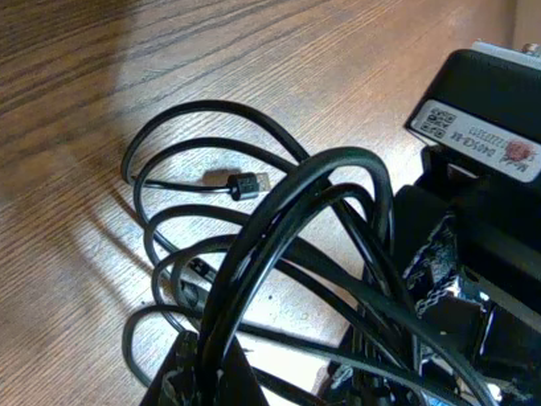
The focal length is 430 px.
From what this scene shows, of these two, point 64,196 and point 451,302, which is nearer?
point 64,196

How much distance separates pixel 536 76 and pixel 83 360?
0.193 metres

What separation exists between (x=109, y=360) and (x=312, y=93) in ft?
0.688

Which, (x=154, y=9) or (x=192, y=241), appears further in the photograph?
(x=192, y=241)

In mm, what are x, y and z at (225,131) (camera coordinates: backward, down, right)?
(-234, -39, -25)

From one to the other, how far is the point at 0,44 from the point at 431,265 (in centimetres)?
17.4

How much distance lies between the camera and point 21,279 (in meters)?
0.155

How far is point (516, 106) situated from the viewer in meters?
0.111

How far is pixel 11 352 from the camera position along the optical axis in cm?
15.6

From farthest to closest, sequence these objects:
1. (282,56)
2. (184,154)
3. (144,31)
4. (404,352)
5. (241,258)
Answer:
(282,56), (184,154), (144,31), (404,352), (241,258)

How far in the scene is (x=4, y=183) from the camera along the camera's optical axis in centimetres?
14.3

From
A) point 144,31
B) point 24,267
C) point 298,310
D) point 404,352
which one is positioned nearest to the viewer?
point 404,352

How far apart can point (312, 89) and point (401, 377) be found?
21.2 cm

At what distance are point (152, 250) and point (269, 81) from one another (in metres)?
0.124

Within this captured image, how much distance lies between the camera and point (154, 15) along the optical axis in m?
0.183

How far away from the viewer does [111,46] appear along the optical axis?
169 mm

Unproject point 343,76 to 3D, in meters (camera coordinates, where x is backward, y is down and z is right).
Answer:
(-0.329, -0.095, 0.053)

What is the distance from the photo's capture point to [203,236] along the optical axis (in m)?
0.235

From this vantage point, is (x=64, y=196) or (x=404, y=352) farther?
(x=64, y=196)

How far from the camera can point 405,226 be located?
0.535 ft

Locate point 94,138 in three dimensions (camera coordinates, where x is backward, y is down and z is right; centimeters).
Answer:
(-16.9, -2.7, -7.2)

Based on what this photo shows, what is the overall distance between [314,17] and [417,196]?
16.9 cm

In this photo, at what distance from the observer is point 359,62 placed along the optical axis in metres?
0.344
